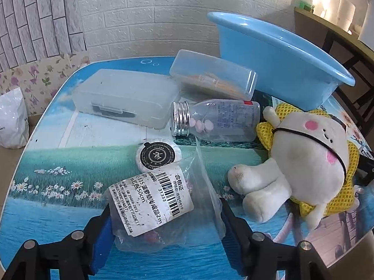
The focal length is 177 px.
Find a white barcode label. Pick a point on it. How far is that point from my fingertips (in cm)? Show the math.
Where the fingertips would meet: at (167, 200), depth ≈ 13.1 cm
White barcode label: at (155, 204), depth ≈ 9.8 cm
Ahead = object depth - fingertip depth = 9.8 - 13.1 = -3.3 cm
Right of the fingertips ≈ -0.7 cm
Down from the fingertips ≈ -0.6 cm
Total distance = sqrt(ahead^2 + right^2 + down^2) = sqrt((-3.3)^2 + (-0.7)^2 + (-0.6)^2) = 3.4 cm
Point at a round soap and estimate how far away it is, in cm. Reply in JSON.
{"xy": [158, 157], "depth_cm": 14.4}
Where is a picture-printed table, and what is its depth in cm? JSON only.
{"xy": [160, 276], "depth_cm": 9.5}
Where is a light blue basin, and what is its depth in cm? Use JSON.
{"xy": [281, 58], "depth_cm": 13.8}
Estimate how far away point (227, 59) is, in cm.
22.1
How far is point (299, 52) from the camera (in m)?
0.112
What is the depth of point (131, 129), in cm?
17.3
